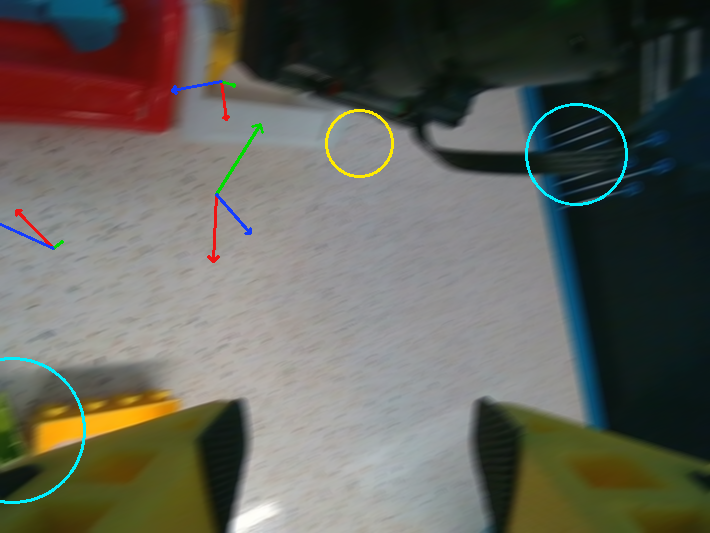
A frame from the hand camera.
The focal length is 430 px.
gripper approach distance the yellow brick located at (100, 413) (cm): 8.3
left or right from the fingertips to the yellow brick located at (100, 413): left
